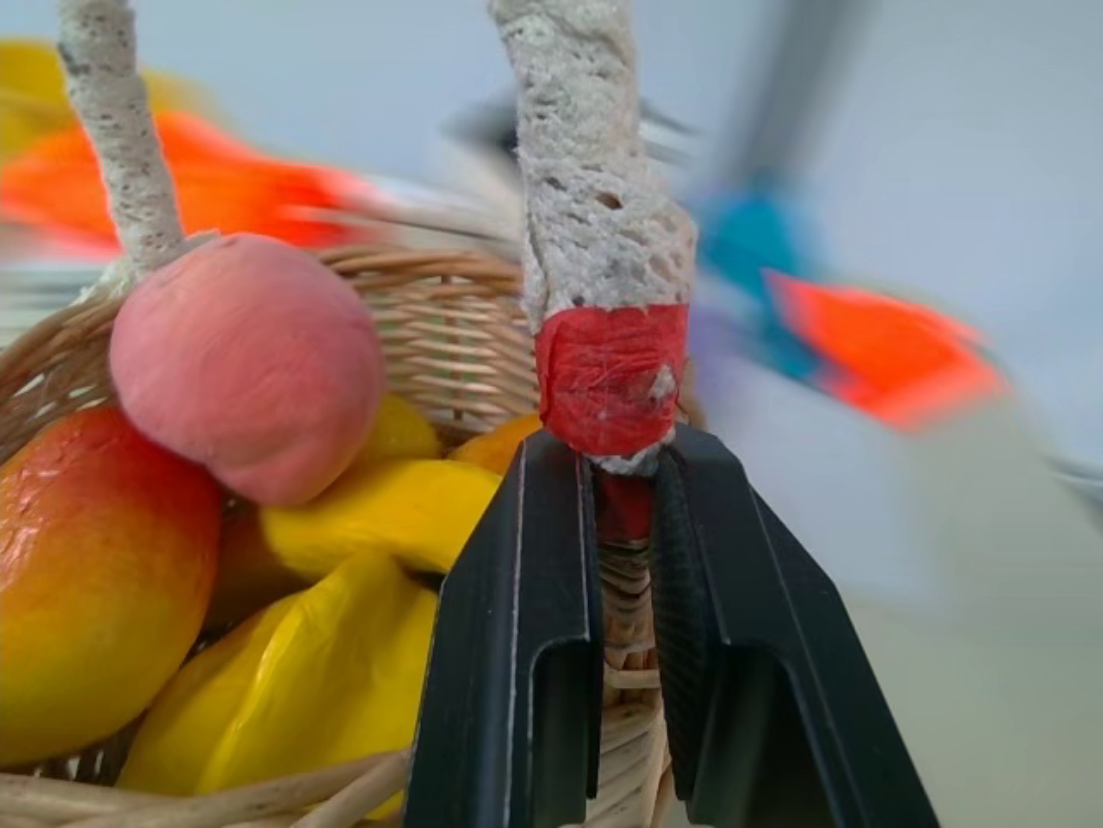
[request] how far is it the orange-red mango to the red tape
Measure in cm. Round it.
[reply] 13 cm.
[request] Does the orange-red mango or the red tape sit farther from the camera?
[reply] The orange-red mango.
